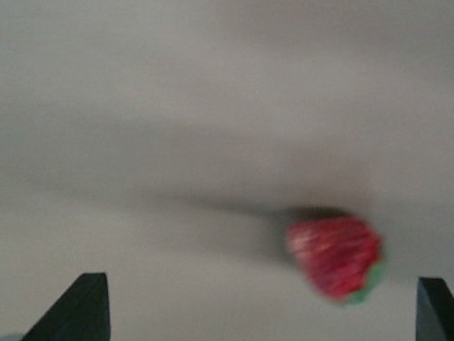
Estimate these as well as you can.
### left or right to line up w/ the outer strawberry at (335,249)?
Right.

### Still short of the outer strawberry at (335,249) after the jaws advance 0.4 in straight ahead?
Yes.

